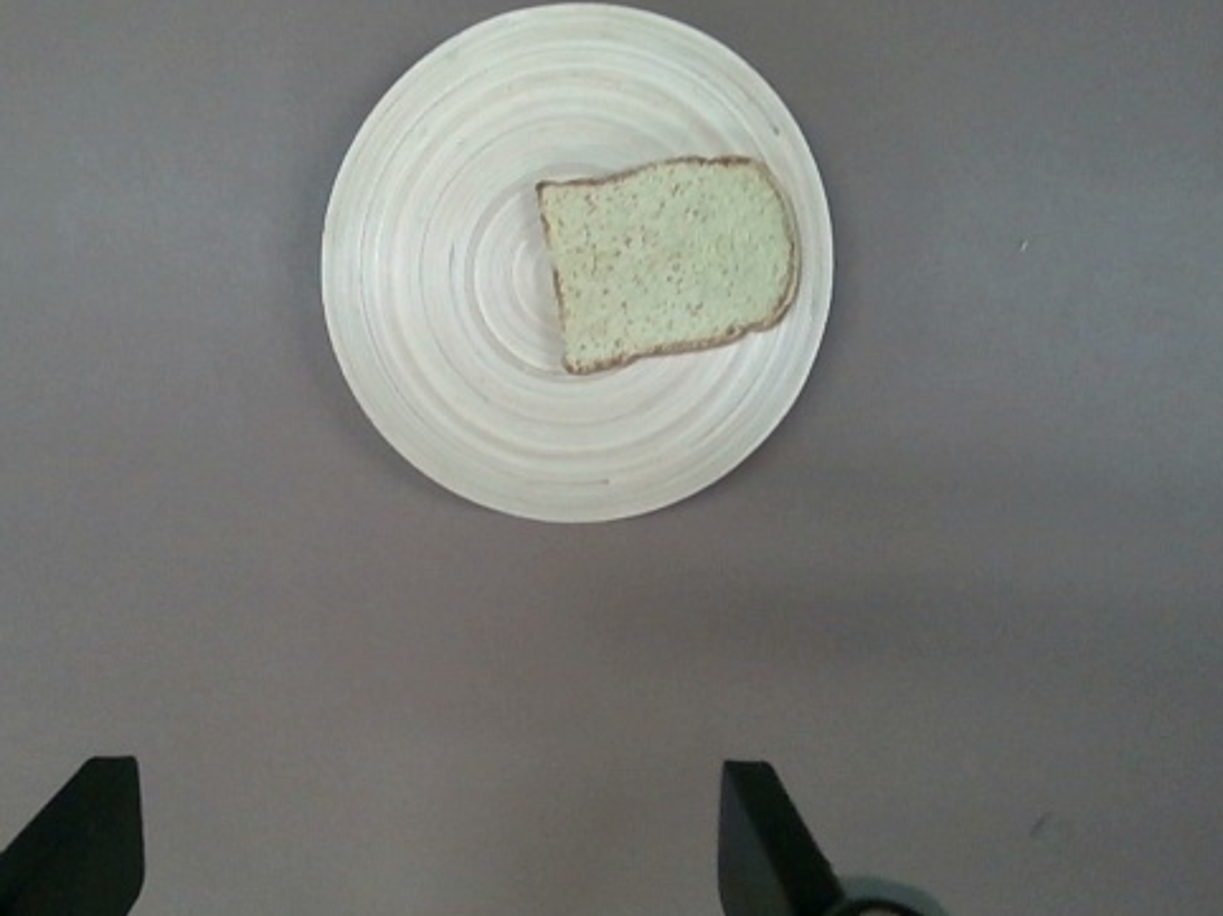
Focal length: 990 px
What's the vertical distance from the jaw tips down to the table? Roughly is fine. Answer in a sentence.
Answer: I'd estimate 474 millimeters.
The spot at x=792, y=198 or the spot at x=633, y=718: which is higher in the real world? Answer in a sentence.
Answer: It's the spot at x=792, y=198.
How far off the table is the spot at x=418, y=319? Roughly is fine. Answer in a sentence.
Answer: It's 16 millimeters up.
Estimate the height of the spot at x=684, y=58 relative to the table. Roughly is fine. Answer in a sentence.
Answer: It's 31 millimeters up.
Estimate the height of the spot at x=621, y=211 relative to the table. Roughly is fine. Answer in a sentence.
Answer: It's 29 millimeters up.
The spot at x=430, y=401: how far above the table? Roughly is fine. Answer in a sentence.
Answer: It's 17 millimeters up.
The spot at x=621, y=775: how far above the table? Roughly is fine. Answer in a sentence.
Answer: Its height is 0 millimeters.
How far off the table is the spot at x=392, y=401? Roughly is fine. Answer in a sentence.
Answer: It's 21 millimeters up.
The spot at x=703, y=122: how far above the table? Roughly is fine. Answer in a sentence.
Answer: It's 26 millimeters up.
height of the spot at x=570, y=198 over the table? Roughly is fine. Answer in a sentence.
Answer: Its height is 26 millimeters.
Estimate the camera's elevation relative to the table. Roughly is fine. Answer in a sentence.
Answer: The camera is at 629 millimeters.
